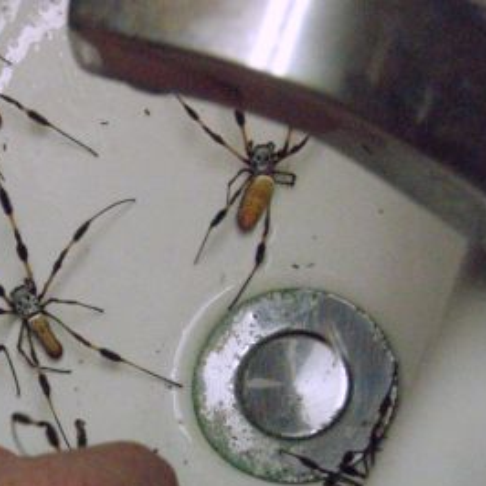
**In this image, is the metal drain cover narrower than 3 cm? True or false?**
False.

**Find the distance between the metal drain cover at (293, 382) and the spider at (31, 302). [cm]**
8.1 cm.

